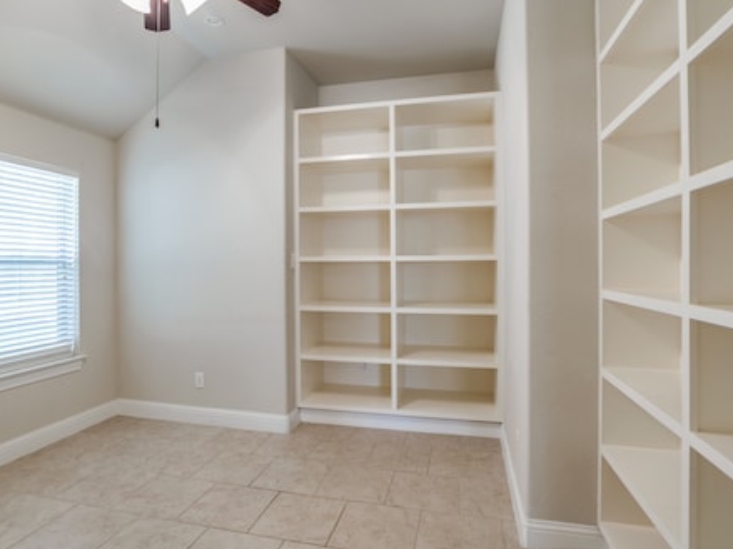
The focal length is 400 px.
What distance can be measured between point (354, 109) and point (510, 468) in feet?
8.08

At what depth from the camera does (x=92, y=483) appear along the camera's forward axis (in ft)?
7.12

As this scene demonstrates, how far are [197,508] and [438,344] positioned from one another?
194 centimetres

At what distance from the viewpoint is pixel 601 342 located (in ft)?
5.23

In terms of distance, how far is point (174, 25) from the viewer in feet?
8.03

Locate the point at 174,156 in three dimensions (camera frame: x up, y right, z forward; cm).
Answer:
(91, -147, 295)

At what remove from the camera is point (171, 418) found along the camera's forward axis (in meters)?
3.02

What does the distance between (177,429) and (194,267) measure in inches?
46.5

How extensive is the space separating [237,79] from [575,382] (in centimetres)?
282

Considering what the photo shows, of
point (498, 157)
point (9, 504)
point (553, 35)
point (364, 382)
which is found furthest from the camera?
point (364, 382)

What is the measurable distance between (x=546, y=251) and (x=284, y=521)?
170 cm

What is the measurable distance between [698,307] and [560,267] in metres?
0.69

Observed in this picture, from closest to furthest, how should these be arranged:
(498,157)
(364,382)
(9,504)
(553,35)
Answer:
(553,35), (9,504), (498,157), (364,382)

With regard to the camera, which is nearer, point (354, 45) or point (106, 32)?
point (106, 32)

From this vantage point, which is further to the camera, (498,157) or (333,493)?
(498,157)

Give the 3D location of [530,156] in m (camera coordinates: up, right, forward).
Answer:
(0.50, 0.67, 1.67)

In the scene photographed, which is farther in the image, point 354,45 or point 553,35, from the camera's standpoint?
point 354,45

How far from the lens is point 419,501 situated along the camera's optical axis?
2055mm

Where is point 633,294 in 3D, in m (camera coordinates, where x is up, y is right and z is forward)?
(-0.06, 0.89, 1.37)

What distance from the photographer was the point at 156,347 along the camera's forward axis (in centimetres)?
305

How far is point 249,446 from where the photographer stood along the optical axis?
2628mm

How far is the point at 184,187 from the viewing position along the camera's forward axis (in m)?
2.93

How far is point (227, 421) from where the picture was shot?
292 cm
